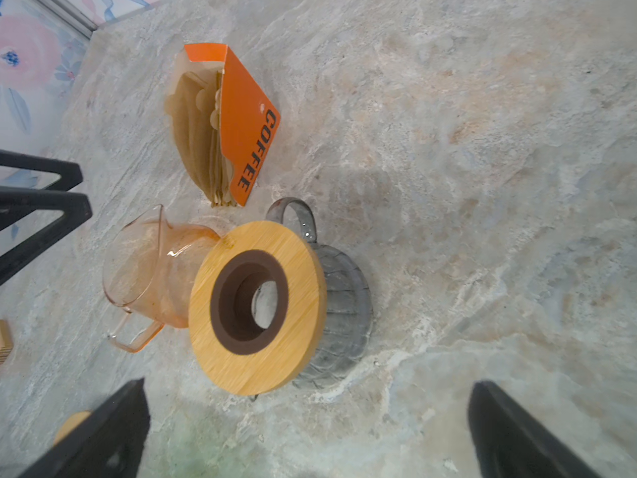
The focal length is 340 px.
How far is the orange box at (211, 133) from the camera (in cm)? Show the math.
Real span ≈ 12.4 cm
Endpoints: (192, 179), (241, 63)
Span in the image = √((241 - 192)² + (179 - 63)²) = 126 px
Distance = focal length · real span / span in the image = 340 · 12.4 / 126 = 33.5 cm
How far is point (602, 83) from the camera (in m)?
0.260
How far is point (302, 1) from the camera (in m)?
0.448
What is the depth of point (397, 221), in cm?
30.0
